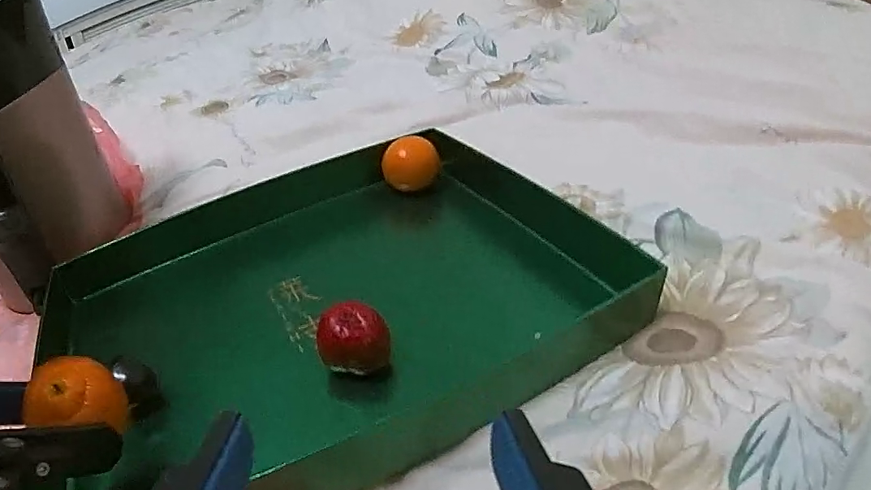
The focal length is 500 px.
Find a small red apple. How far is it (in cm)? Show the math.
Position in the image: (351, 328)
Opposite edges: (316, 338), (390, 338)
Size in pixels = 390 - 316 = 74 px
Physical size: about 3.2 cm
Distance from the camera = focal length * physical size / size in pixels = 500 * 3.2 / 74 = 21.6 cm
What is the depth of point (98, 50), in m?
1.09
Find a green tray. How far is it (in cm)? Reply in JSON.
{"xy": [500, 288], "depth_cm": 26.1}
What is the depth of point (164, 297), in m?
0.30
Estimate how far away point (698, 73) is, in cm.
38.2
